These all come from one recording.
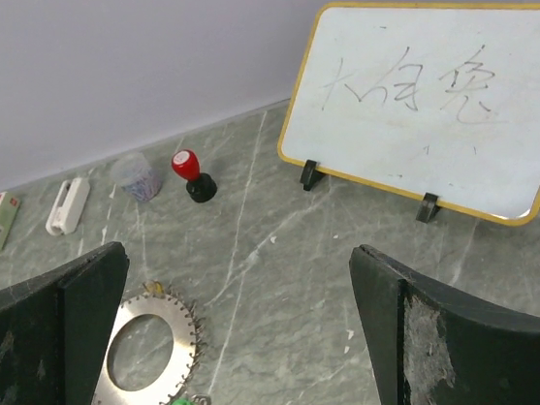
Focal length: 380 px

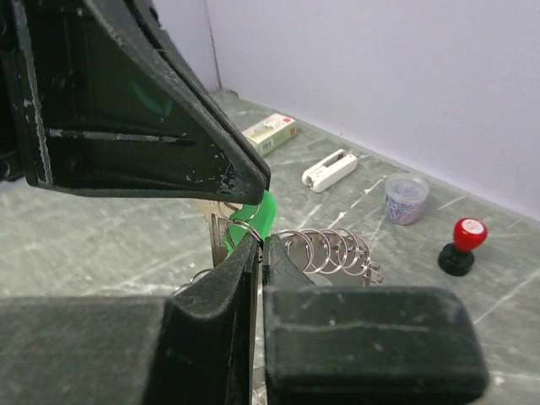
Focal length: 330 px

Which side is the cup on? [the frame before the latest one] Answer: left
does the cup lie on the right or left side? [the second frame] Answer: right
